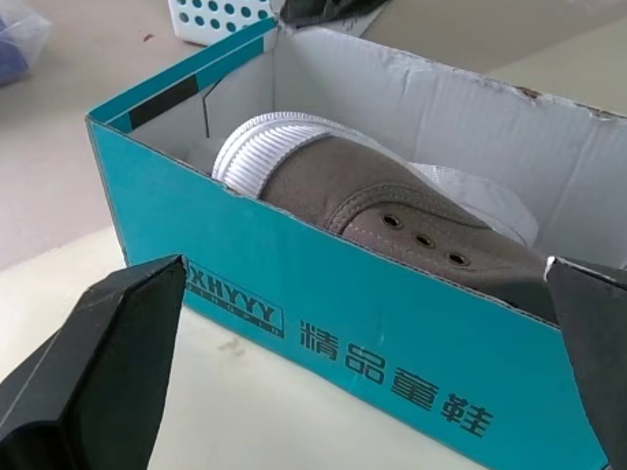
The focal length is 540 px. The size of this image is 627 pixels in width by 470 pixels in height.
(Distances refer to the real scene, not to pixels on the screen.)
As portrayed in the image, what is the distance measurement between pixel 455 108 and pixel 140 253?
6.69 inches

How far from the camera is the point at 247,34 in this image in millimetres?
277

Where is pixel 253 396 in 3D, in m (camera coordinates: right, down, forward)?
(-0.025, 0.066, 0.218)

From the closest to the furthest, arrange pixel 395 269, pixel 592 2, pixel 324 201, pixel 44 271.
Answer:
pixel 395 269, pixel 324 201, pixel 44 271, pixel 592 2

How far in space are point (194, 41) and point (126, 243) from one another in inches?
10.90

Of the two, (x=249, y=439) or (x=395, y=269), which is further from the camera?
(x=249, y=439)

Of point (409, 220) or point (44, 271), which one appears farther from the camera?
point (44, 271)

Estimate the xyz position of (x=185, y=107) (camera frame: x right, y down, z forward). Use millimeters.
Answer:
(-59, -59, 249)

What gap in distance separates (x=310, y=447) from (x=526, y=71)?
39.5cm

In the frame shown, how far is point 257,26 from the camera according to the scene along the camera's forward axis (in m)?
0.28

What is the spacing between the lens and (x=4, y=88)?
40.5 cm

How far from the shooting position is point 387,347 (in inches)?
7.54

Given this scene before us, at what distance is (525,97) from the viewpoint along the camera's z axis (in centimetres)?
25.4

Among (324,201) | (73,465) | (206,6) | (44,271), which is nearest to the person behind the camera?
(73,465)

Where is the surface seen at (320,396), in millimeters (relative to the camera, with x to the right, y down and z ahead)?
(3, 67, 222)

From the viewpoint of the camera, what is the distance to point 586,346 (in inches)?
3.42

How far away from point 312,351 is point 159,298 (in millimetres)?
140

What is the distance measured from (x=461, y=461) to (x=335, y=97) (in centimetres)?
19.8

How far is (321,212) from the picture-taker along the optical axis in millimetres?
199

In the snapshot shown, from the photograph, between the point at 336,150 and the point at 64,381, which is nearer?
the point at 64,381

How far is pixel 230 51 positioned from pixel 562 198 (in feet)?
0.59

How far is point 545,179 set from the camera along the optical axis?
0.876 feet

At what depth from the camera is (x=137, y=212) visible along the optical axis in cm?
22.2
